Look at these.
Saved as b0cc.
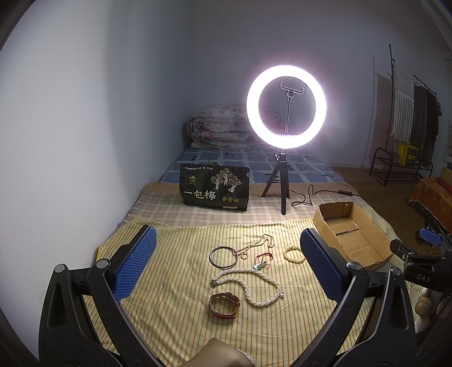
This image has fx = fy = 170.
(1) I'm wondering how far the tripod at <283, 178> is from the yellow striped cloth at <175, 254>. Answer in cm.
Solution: 40.6 cm
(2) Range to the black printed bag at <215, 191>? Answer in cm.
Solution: 56.9 cm
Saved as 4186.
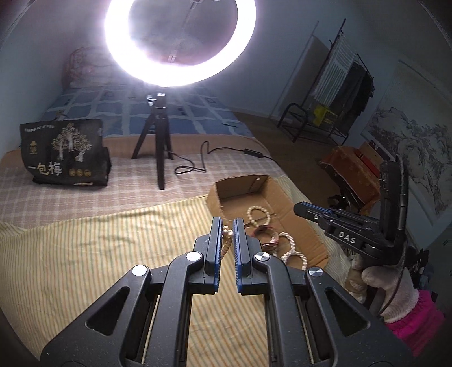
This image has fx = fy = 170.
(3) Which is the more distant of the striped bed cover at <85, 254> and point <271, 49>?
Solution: point <271, 49>
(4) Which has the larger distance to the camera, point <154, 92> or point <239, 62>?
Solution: point <239, 62>
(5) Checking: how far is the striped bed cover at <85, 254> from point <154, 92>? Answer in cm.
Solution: 31.9 cm
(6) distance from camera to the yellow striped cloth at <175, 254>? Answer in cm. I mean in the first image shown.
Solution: 39.5 cm
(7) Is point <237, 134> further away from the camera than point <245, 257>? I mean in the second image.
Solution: yes
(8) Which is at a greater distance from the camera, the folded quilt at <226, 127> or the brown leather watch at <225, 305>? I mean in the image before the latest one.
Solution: the folded quilt
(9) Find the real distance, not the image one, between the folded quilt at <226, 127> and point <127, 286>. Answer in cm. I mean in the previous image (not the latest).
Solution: 124.8 cm
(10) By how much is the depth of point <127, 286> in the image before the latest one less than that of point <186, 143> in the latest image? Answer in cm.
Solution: 45.7 cm
